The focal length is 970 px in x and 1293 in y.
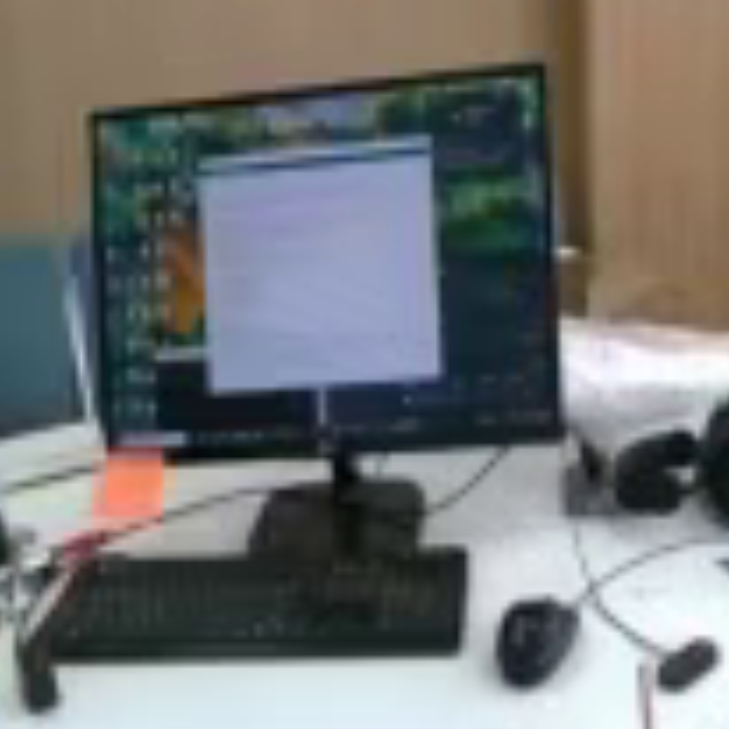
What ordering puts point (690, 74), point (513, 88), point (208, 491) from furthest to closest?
point (690, 74), point (208, 491), point (513, 88)

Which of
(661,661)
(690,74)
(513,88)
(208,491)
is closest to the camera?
(661,661)

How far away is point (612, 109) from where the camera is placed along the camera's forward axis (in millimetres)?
2540

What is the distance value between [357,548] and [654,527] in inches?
13.19

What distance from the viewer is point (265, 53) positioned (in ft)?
8.89

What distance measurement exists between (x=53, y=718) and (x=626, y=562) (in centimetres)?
58.3

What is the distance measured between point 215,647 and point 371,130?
456 millimetres

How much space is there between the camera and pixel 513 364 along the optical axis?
1.09 m

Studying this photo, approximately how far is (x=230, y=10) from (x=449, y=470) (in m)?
1.72

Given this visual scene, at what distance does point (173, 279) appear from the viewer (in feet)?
3.78

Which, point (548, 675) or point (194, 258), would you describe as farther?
point (194, 258)

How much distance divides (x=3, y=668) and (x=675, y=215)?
2.07m

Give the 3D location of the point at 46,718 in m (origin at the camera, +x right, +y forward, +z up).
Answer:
(-0.290, 0.911, -0.242)

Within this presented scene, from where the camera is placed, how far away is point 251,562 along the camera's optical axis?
1.10 m

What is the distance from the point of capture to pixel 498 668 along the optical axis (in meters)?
0.90

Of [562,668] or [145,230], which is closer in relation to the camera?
[562,668]

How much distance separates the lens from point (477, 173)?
3.554 feet

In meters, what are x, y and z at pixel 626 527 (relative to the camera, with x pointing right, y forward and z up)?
(0.297, 1.102, -0.138)

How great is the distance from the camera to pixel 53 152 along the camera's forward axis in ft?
9.10

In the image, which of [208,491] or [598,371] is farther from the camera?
[208,491]

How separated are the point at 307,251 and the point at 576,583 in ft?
1.34

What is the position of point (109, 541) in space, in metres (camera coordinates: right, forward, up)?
(-0.311, 1.213, -0.161)

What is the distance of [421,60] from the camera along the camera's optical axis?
2.70m
